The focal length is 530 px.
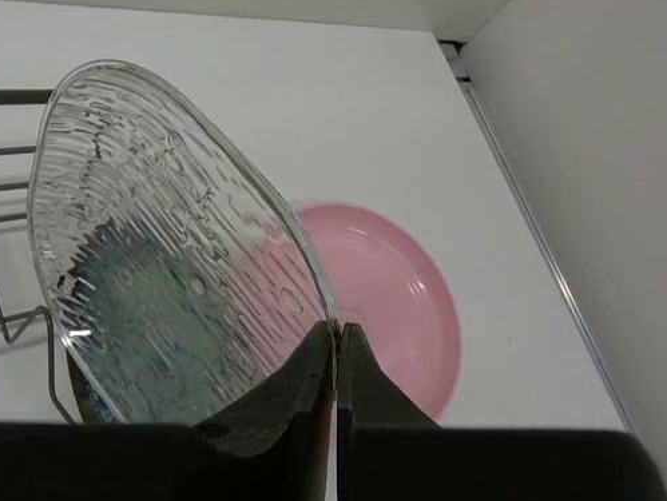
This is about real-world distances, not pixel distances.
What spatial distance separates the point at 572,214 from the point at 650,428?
27.2 centimetres

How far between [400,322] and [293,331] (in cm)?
28.9

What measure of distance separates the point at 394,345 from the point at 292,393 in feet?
1.161

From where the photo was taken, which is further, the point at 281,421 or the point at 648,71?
the point at 648,71

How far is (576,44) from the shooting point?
1.950 ft

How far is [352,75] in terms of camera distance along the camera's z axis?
551 millimetres

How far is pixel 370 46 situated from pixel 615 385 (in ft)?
1.601

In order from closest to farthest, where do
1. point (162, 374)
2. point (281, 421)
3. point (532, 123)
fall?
1. point (281, 421)
2. point (162, 374)
3. point (532, 123)

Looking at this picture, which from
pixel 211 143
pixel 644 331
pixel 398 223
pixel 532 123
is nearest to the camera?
pixel 211 143

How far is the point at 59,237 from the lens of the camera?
20.4 centimetres

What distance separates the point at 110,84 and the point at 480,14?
602mm

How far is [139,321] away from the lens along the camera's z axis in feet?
0.654

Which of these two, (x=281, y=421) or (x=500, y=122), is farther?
(x=500, y=122)

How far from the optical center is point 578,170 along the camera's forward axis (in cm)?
61.7

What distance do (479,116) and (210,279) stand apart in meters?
0.568

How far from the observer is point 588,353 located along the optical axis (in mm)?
582

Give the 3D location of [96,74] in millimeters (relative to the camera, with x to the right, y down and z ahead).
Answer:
(-75, -56, 171)

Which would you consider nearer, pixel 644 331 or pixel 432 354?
pixel 432 354

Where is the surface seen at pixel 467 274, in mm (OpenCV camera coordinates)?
(134, 24, 521)

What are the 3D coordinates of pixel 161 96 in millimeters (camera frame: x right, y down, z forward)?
(-53, -48, 167)

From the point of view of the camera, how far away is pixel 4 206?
1.114 ft

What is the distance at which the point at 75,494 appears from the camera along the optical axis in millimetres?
31

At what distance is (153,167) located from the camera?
0.177m
